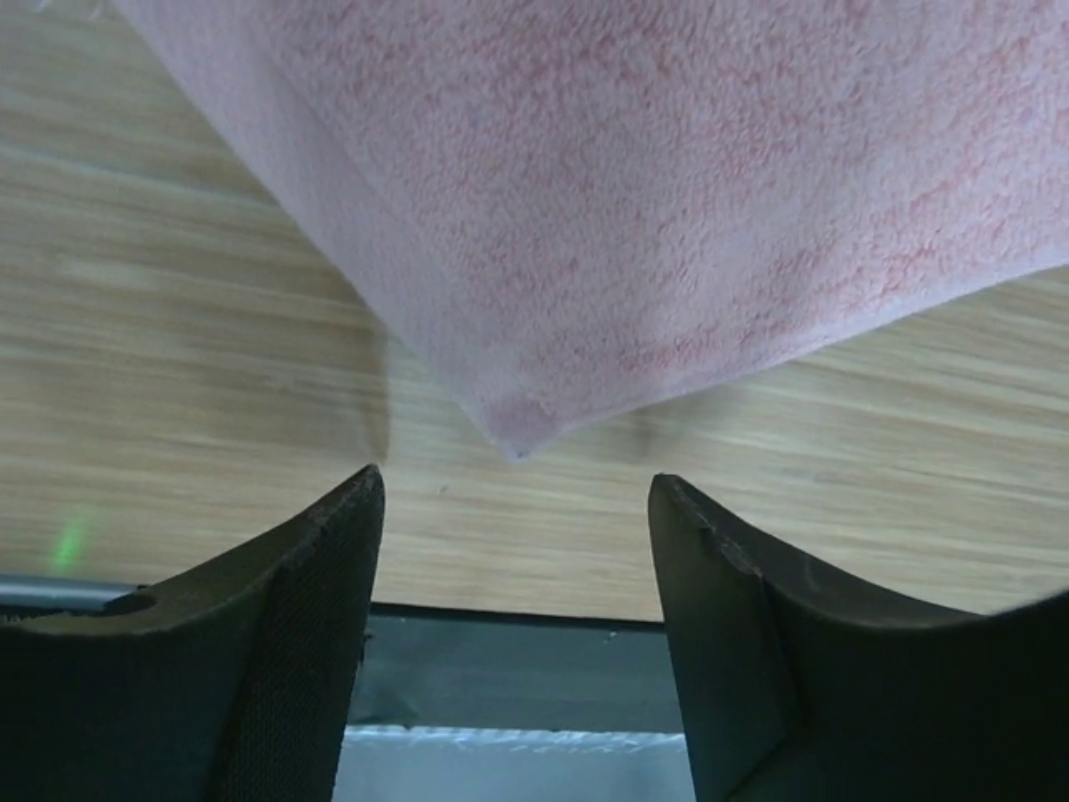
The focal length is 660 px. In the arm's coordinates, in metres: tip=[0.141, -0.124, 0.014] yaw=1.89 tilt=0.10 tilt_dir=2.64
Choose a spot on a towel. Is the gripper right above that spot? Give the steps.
Towel: at (607, 208)
Where the gripper would land: (519, 458)
Error right in the image: about 0.014 m
Error up in the image: about 0.066 m
Image right, in the arm's axes = (cos(yaw), sin(yaw)) = (cos(1.89), sin(1.89)) = (-0.314, 0.949)
Image up, in the arm's axes = (-sin(yaw), cos(yaw)) = (-0.949, -0.314)
Move = error right * image right + error up * image up = 0.014 * (-0.314, 0.949) + 0.066 * (-0.949, -0.314) = (-0.067, -0.007) m
New position = tip + move = (0.141, -0.124) + (-0.067, -0.007) = (0.074, -0.131) m
Distance to move = sqrt((-0.067)^2 + (-0.007)^2) = 0.067 m
Lined up (within 0.02 m)? 0.067 >= 0.02, so no
